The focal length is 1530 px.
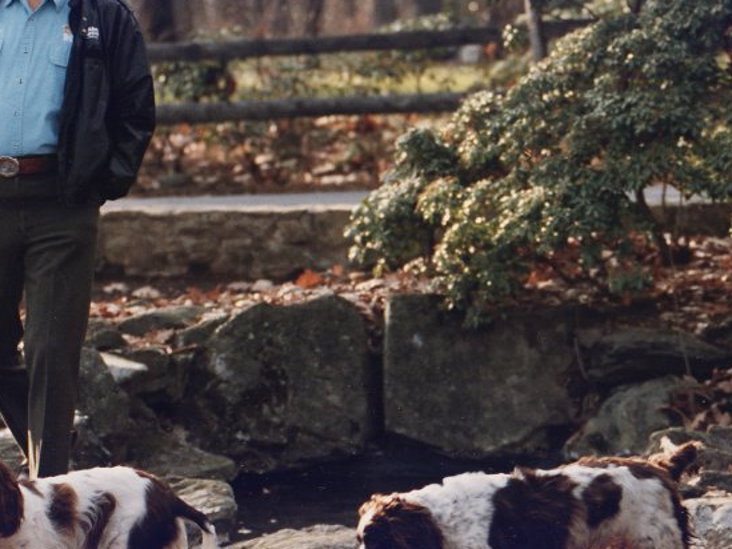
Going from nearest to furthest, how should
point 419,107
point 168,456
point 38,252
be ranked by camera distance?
point 38,252 → point 168,456 → point 419,107

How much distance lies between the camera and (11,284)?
18.9 ft

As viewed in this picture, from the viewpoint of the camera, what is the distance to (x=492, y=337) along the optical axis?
9913 millimetres

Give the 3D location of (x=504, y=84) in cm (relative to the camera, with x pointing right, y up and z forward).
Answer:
(144, 197, 1579)

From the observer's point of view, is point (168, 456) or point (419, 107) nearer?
point (168, 456)

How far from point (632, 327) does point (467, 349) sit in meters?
1.09

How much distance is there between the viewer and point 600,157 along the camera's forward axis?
31.4ft

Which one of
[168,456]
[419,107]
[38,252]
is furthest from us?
[419,107]

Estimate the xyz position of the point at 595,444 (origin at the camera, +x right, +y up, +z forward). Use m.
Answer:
(1.42, -1.05, 9.44)

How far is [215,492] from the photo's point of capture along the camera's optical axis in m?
7.52

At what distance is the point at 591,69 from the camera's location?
9840mm

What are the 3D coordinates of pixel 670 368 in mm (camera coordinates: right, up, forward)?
(1940, -600, 9704)

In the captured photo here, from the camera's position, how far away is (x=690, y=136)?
931cm

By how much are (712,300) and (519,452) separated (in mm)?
1859

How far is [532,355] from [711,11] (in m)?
2.45

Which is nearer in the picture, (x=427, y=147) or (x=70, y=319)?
(x=70, y=319)

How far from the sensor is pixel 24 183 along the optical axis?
218 inches

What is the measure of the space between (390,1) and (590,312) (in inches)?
1043

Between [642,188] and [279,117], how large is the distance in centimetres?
482

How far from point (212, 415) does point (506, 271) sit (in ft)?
6.83

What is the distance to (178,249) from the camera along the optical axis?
11.6 meters

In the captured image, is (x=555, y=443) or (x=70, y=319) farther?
(x=555, y=443)

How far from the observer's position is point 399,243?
9.93 m
